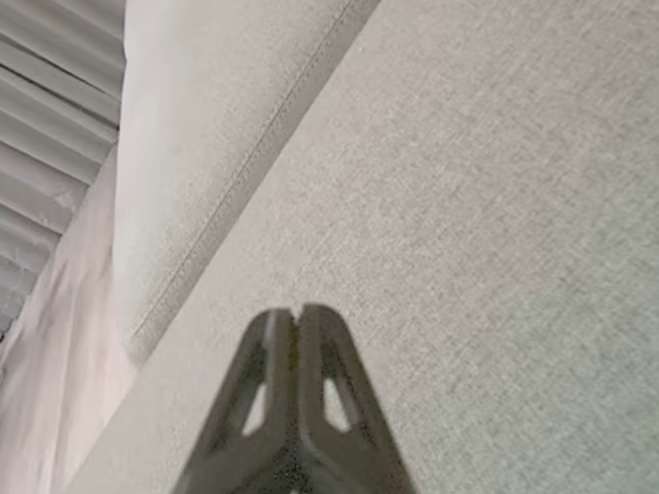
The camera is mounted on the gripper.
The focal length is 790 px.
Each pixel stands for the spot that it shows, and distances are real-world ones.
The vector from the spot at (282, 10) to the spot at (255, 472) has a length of 0.617 m.
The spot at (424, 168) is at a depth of 0.268 m.
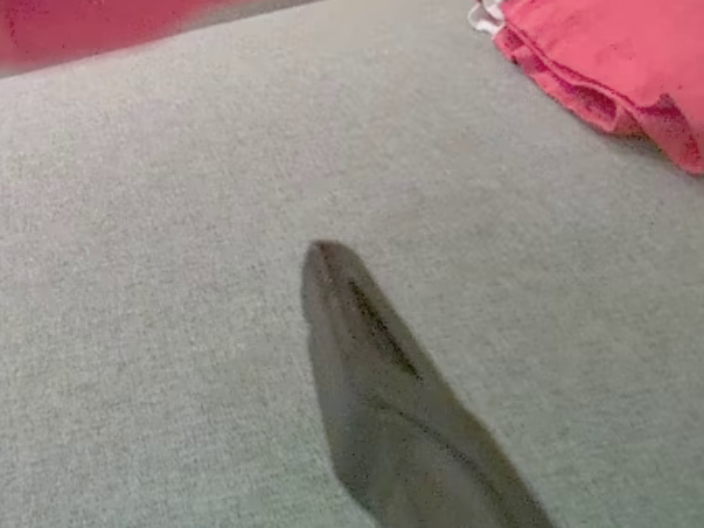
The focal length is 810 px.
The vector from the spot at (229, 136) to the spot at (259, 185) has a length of 0.042 m.
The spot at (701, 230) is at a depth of 0.274 m.
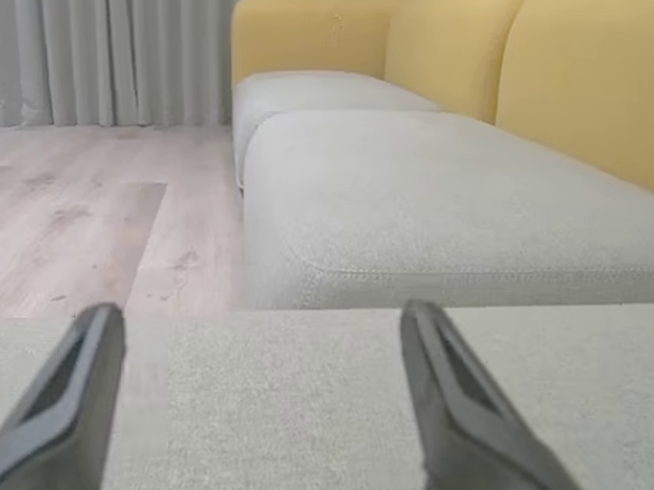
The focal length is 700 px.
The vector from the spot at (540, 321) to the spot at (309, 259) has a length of 0.292 m.
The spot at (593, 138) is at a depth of 1.274 m.
